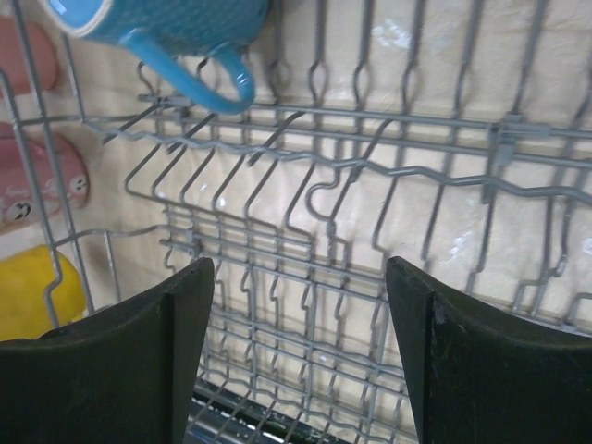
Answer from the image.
### To push the small blue handled mug at x=159, y=30 off the nearer of the photo's left and right edges, which side of it do I poke, left or right?
right

### To centre the blue handle at x=139, y=41 by trimming the frame, which side should I trim, right or left?
right

